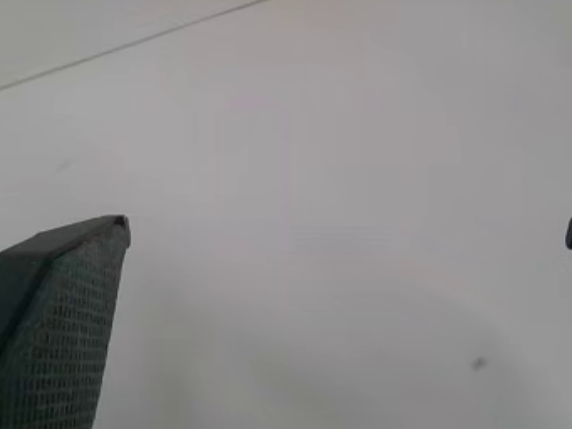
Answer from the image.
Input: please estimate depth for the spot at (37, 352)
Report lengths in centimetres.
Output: roughly 7.0 centimetres
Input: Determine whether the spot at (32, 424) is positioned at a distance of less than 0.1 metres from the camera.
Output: yes
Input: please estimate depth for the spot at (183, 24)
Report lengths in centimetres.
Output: roughly 27.5 centimetres
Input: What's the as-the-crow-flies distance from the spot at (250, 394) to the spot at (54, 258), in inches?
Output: roughly 2.8 inches
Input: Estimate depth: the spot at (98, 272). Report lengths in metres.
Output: roughly 0.091 metres
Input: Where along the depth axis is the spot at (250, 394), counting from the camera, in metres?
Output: roughly 0.138 metres
